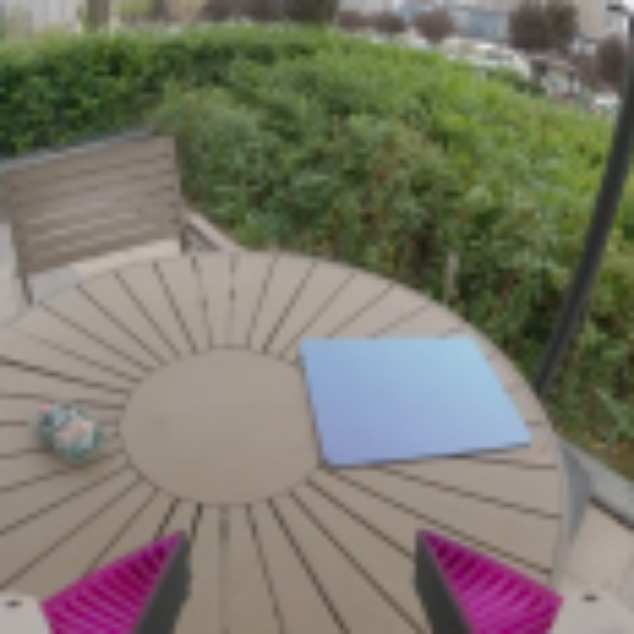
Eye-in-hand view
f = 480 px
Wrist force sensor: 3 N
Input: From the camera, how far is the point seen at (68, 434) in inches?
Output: 17.7 inches
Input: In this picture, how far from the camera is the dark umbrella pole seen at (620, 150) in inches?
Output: 28.8 inches
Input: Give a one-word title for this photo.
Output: Patio
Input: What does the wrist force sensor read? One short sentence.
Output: The wrist force sensor reads 3 N.
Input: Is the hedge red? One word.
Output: No
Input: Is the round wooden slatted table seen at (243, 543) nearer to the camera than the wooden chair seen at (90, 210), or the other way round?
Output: the round wooden slatted table
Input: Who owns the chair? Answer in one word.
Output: Unknown
